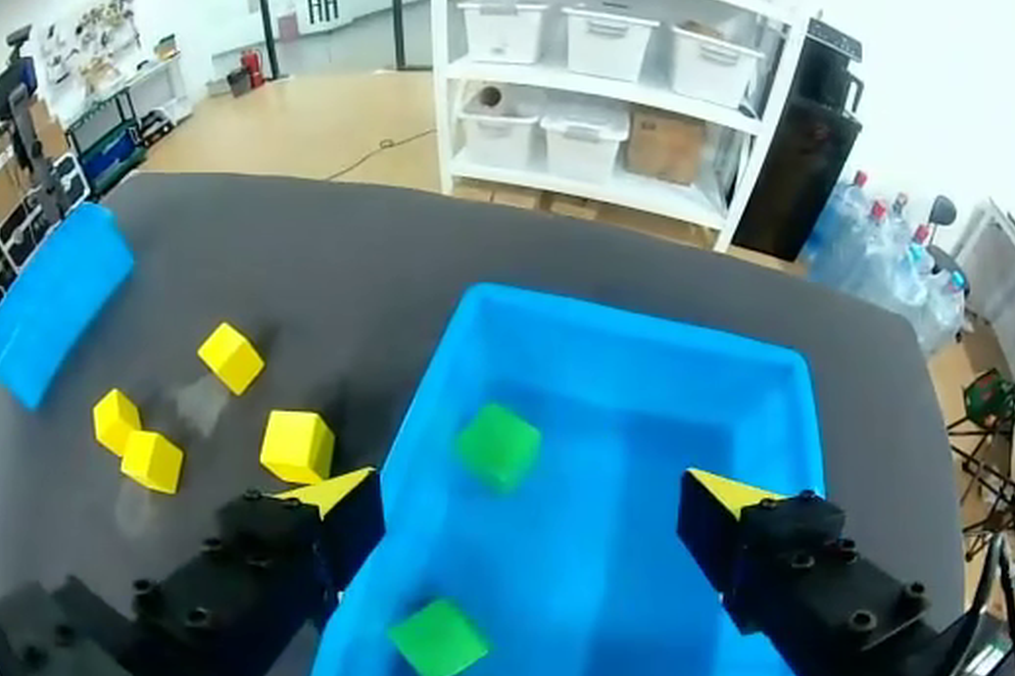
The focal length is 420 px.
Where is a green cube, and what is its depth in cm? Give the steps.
Pixel: (500, 443)
Opposite edges: (468, 423), (527, 468)
Span in the image = √((527 - 468)² + (468 - 423)²) = 74 px
Real span ≈ 3.5 cm
Distance from the camera = focal length · real span / span in the image = 420 · 3.5 / 74 = 19.9 cm
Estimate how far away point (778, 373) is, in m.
0.179
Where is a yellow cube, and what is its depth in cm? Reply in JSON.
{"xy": [230, 355], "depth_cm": 20.2}
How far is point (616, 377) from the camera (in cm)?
20.8
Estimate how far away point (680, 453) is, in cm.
21.3
